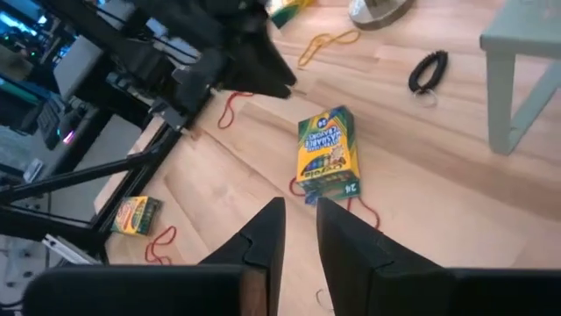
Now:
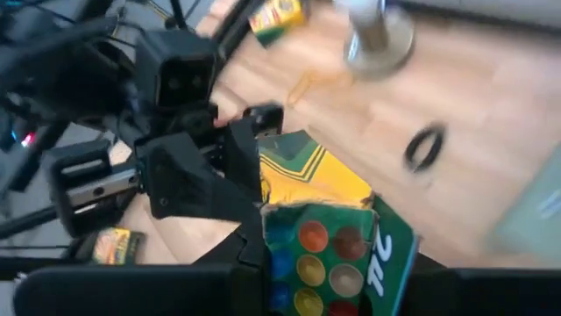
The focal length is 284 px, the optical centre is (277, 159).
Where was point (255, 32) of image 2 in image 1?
[270, 14]
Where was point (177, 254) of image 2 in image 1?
[189, 212]
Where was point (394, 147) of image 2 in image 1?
[399, 80]
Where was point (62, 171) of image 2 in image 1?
moved
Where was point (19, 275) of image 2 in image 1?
[47, 236]
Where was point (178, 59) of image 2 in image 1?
moved
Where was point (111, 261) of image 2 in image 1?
[128, 227]
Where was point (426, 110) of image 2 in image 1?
[428, 43]
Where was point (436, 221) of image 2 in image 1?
[443, 134]
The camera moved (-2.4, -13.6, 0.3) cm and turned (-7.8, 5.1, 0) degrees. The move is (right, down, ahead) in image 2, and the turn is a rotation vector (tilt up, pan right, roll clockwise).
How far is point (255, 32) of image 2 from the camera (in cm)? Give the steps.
In image 1: (270, 14)
Lens distortion: small
With the camera's turn undone = (270, 14) rotated by (7.8, -5.1, 0) degrees = (243, -40)
Shift in y = -40 - 32 = -72 px
Pixels from centre = -40 - 159 = -199 px
Depth = (focal length · move down - pixels from centre · move ahead) / shift = (284 · (-13.6) - (-199) · 0.3) / (-72) = (-3862.4 - (-59.7)) / (-72) = -3802.7 / (-72) = 52.8 cm
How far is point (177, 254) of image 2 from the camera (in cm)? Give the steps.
In image 1: (189, 212)
Lens distortion: small
With the camera's turn undone = (189, 212) rotated by (7.8, -5.1, 0) degrees = (162, 174)
Shift in y = 174 - 254 = -80 px
Pixels from centre = 174 - 159 = 15 px
Depth = (focal length · move down - pixels from centre · move ahead) / shift = (284 · (-13.6) - 15 · 0.3) / (-80) = (-3862.4 - 4.5) / (-80) = -3866.9 / (-80) = 48.3 cm
